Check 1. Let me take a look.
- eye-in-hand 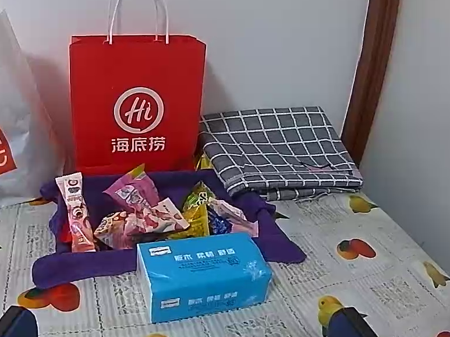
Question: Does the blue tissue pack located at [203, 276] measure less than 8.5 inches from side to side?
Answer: yes

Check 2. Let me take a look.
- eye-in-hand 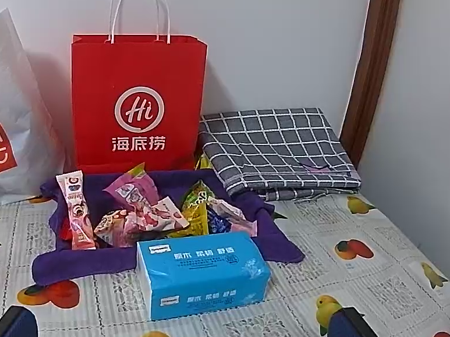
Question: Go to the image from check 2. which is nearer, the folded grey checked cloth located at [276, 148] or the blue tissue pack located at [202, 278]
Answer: blue tissue pack

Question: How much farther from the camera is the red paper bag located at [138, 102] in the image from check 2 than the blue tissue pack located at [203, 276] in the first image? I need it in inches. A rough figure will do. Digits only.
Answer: 7

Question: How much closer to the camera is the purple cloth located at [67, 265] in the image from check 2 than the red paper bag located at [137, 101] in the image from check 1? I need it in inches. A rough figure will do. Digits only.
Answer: 5

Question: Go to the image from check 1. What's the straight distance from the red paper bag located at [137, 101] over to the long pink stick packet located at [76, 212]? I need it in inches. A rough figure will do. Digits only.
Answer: 9

